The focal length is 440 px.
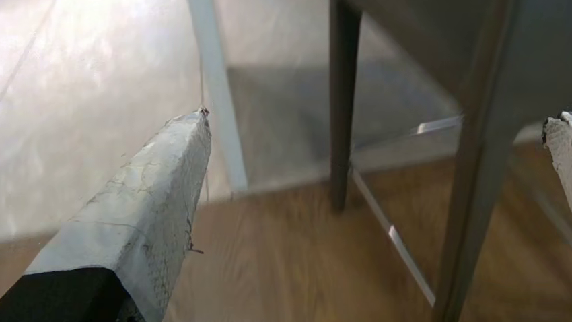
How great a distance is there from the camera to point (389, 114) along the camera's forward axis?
4.136ft

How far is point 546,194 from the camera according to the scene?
0.992m

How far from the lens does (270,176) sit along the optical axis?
3.634 feet

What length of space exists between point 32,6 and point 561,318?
2192mm

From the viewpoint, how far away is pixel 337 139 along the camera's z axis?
0.872 metres

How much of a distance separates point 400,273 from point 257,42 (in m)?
1.049

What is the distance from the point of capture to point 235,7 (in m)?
1.857

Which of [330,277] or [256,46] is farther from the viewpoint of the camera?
[256,46]

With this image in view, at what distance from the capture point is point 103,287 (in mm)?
78

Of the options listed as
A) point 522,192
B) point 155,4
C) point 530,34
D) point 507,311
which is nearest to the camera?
point 530,34

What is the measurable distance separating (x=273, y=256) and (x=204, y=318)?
0.586ft

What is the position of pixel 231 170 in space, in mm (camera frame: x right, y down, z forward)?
(-122, 20, 1041)

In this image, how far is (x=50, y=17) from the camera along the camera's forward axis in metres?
1.858

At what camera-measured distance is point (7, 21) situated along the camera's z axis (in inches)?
72.88

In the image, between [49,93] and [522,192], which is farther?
[49,93]

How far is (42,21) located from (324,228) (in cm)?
152.4

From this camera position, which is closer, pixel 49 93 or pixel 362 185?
pixel 362 185

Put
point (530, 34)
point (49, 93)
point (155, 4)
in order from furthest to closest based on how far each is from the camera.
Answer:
point (155, 4)
point (49, 93)
point (530, 34)

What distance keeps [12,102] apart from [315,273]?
109.8 cm

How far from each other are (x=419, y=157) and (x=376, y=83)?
358 millimetres

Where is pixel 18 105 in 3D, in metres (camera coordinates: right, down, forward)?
(-0.789, -0.167, 1.401)

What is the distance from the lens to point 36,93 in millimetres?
1440

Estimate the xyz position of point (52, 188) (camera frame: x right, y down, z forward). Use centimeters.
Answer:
(-55.3, 6.6, 112.5)
